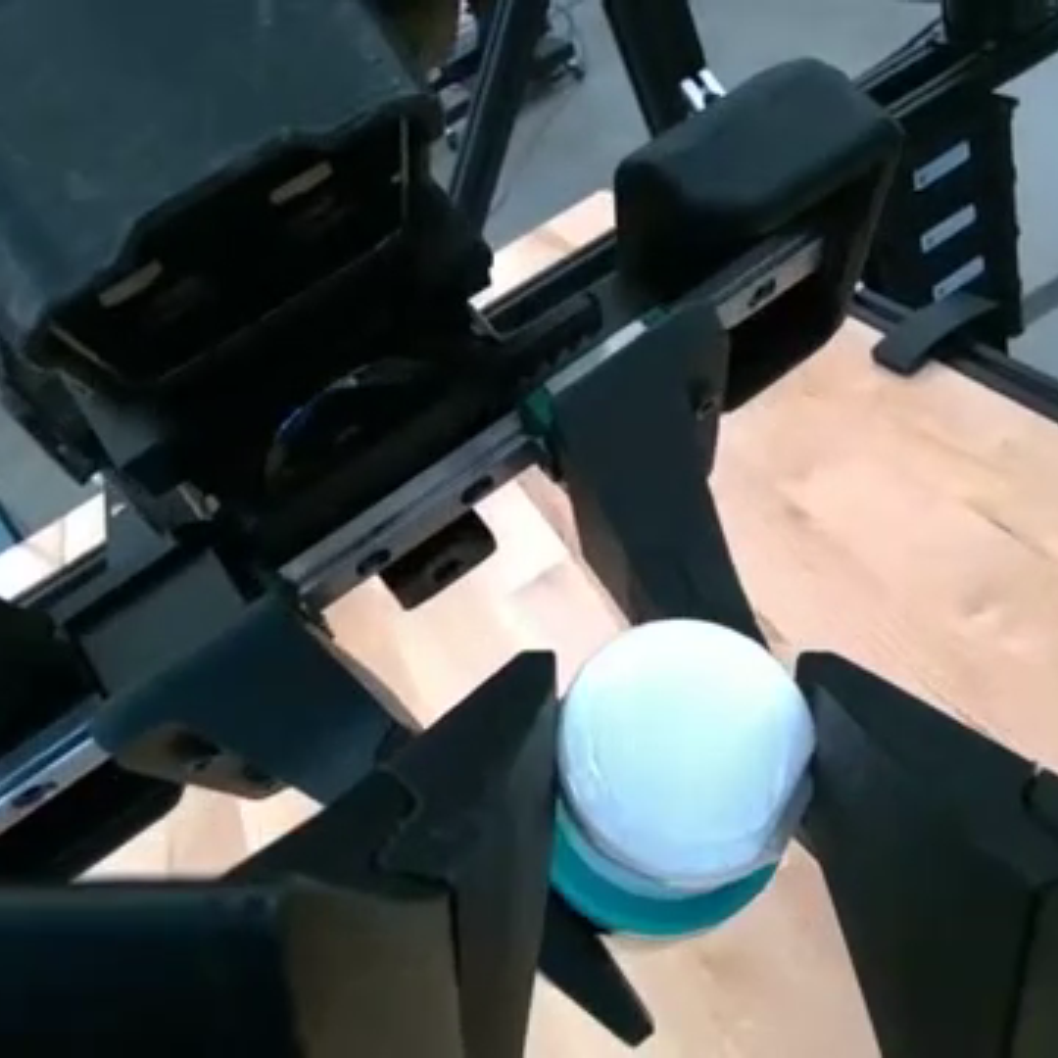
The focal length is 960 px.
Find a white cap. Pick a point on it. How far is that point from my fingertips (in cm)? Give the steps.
Where the fingertips would meet: at (683, 704), depth ≈ 11.0 cm
White cap: at (689, 730), depth ≈ 10.0 cm
Ahead = object depth - fingertip depth = 10.0 - 11.0 = -1.0 cm
Right of the fingertips ≈ 0.0 cm
Down from the fingertips ≈ 0.1 cm
Straight-line distance = √(ahead² + right² + down²) = √((-1.0)² + 0.0² + 0.1²) = 1.0 cm
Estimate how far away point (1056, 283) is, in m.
1.774
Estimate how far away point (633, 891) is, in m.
0.106
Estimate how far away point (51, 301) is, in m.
0.087
